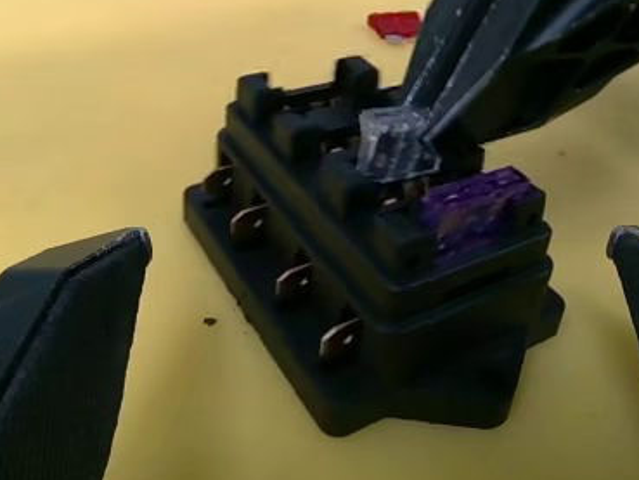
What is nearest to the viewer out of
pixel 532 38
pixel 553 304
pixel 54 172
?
pixel 532 38

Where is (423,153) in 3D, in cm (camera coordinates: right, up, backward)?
(1.7, 1.4, -11.0)

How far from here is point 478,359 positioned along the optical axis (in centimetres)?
11.5

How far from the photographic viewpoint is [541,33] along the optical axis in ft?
0.31

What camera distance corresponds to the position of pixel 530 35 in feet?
0.31

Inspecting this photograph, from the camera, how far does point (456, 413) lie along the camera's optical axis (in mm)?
112

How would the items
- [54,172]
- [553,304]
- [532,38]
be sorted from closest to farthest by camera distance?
[532,38] < [553,304] < [54,172]

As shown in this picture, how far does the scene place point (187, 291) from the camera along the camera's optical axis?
13.5 cm

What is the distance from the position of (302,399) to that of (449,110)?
5.3 cm

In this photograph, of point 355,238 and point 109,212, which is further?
point 109,212

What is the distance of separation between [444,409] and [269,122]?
0.06 m

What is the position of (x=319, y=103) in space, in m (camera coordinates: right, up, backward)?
(0.000, 0.028, -0.137)

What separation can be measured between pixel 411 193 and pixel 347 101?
0.03 meters

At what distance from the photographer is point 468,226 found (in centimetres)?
10.5

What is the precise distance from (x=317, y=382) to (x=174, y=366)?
27 millimetres

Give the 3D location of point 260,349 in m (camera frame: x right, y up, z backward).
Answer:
(-0.011, -0.019, -0.124)

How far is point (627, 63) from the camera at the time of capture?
104mm

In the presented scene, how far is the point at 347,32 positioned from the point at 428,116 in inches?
5.51

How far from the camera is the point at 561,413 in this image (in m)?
0.11

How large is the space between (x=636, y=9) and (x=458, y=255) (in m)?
0.04

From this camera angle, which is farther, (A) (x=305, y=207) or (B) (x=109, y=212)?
(B) (x=109, y=212)

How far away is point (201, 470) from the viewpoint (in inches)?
4.09
